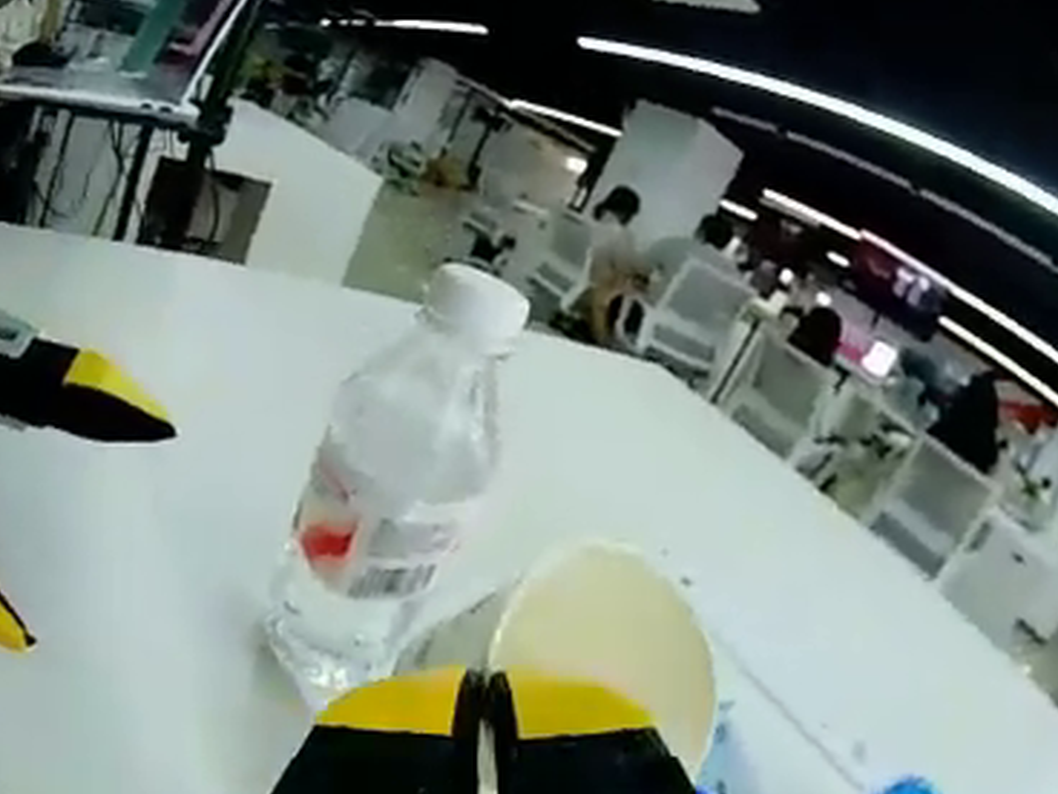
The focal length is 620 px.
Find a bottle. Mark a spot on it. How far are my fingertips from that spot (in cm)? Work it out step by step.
Where the fingertips would meet: at (531, 651), depth ≈ 12.8 cm
Bottle: at (395, 481), depth ≈ 18.9 cm
Ahead = object depth − fingertip depth = 18.9 − 12.8 = 6.1 cm
Right of the fingertips ≈ -3.8 cm
Down from the fingertips ≈ -3.0 cm
Straight-line distance = √(ahead² + right² + down²) = √(6.1² + (-3.8)² + (-3.0)²) = 7.8 cm
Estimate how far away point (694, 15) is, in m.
3.395
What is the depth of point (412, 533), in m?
0.197
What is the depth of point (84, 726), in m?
0.164
